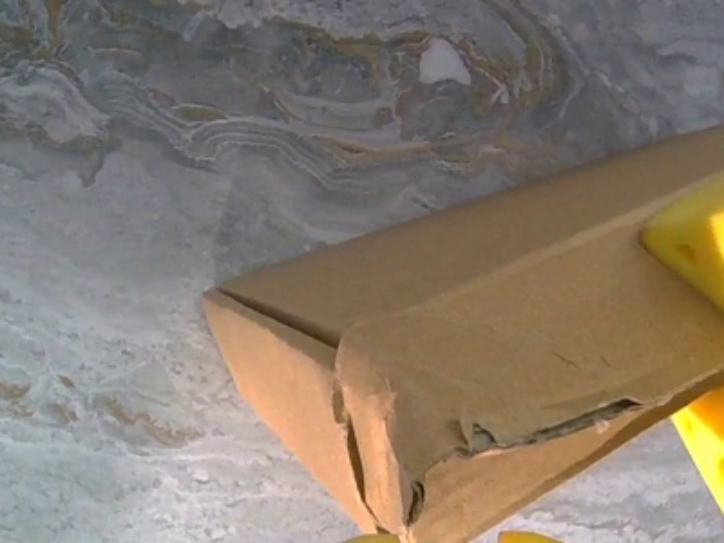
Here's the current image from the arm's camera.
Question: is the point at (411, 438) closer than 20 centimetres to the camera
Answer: Yep

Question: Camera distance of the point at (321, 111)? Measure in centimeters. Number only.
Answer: 26.0

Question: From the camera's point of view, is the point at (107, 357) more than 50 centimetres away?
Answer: Nope

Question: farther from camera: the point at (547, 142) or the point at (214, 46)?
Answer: point at (547, 142)

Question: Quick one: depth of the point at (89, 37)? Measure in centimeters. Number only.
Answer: 23.6

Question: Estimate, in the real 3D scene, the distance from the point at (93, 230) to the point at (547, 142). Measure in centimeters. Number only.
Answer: 17.5

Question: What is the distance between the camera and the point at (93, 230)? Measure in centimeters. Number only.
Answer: 23.5

